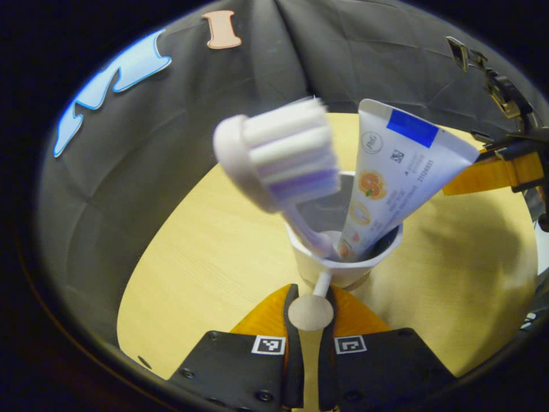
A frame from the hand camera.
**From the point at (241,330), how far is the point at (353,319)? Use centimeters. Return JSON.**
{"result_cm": 6.4}

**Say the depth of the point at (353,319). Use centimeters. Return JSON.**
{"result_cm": 7.8}

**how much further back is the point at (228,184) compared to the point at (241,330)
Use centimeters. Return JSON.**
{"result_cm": 37.5}

